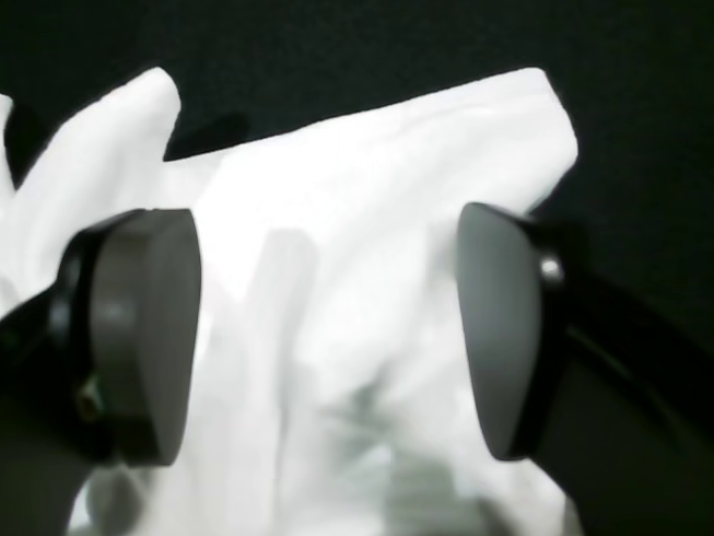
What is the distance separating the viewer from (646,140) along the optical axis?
18.7cm

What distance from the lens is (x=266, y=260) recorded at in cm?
16.6

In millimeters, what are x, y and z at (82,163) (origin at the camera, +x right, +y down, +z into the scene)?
(-61, -23, 129)

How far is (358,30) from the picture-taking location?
0.20m

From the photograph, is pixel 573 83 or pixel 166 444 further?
pixel 573 83

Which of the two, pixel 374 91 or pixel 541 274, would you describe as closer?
pixel 541 274

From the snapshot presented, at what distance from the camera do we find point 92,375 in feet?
0.25

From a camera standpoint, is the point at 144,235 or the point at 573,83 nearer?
the point at 144,235

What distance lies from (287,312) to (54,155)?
0.223 feet

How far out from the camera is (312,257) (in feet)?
0.54

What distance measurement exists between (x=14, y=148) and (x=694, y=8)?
229 mm

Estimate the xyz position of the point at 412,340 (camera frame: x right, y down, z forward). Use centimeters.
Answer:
(1.4, 1.8, 15.2)

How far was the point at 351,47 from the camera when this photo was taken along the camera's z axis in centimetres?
19.7

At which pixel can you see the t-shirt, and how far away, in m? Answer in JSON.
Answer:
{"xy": [365, 178], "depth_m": 0.170}

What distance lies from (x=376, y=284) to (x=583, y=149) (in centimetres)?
8.3

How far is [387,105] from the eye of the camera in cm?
19.1

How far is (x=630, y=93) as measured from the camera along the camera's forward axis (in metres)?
0.19
